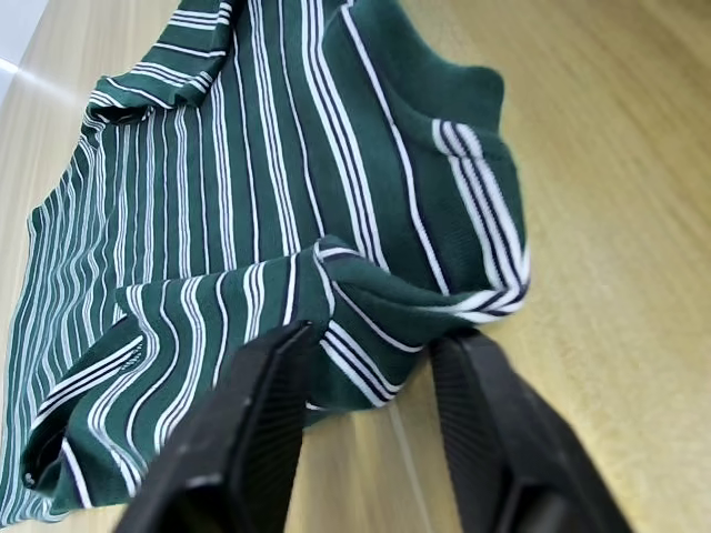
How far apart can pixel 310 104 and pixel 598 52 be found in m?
0.104

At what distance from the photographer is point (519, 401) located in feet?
0.203

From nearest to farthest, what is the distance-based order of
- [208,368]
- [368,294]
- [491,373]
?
[491,373] < [368,294] < [208,368]

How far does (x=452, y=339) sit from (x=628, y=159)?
0.224ft

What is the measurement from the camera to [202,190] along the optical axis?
0.188 m

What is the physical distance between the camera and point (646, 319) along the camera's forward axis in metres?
0.082

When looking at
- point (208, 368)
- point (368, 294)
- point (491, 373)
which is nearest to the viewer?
point (491, 373)

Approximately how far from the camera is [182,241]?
0.187m

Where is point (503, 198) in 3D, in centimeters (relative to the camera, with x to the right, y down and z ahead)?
(4.1, -2.6, 9.7)

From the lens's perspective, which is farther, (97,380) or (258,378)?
(97,380)

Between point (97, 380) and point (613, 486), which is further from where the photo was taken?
point (97, 380)

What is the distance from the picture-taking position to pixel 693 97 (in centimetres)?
8.5

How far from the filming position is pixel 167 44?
0.222 m

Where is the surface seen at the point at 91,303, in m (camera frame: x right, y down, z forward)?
(-0.181, 0.010, 0.226)

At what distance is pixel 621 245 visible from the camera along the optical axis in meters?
0.086

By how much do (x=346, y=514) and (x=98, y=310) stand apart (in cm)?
20.7

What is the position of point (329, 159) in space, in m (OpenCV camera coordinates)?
(-0.012, -0.052, 0.134)

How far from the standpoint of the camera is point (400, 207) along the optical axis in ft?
0.353

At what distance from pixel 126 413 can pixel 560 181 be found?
19.2 cm

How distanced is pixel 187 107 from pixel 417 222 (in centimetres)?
19.5

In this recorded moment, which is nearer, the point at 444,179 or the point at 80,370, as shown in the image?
the point at 444,179

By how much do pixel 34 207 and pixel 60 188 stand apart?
7.2cm

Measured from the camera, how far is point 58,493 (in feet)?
0.491
